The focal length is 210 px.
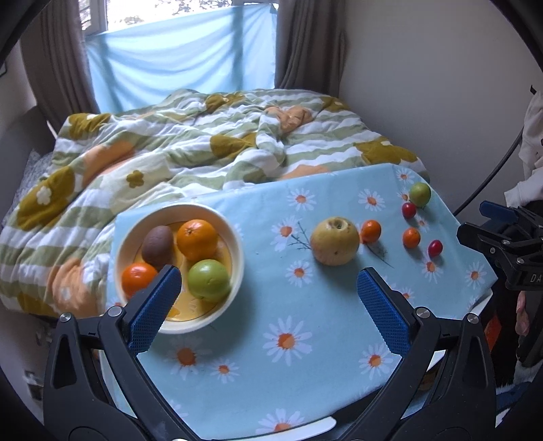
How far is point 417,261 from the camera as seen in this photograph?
0.300m

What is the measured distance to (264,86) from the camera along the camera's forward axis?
4.590 ft

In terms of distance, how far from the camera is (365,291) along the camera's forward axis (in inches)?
3.79

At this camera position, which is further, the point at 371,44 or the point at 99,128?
the point at 371,44

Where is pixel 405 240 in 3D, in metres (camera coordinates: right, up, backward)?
(0.240, -0.058, -0.314)

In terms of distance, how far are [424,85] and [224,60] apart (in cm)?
122.5

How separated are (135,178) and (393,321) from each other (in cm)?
75.8

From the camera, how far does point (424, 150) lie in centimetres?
76.4

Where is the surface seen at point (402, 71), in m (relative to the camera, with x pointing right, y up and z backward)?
(0.653, 0.670, -0.710)

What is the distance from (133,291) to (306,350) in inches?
9.25

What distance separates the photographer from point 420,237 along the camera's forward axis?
0.331m

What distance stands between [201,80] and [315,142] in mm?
972

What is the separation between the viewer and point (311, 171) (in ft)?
2.139

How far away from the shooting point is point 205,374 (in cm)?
19.1

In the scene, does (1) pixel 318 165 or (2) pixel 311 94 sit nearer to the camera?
(1) pixel 318 165

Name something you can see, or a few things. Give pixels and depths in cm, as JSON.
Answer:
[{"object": "kiwi", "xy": [157, 240], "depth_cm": 26.4}, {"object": "green apple", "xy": [209, 280], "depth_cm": 22.3}, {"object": "blue daisy cloth", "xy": [288, 339], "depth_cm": 23.0}, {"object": "cream bowl", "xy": [238, 251], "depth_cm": 27.3}, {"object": "big yellow pear", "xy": [334, 241], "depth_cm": 26.4}, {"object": "small green fruit", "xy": [420, 194], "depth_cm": 35.4}]

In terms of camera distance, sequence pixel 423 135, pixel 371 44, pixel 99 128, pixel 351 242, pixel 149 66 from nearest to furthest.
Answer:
pixel 351 242, pixel 99 128, pixel 423 135, pixel 371 44, pixel 149 66

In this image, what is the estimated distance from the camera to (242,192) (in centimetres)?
38.6
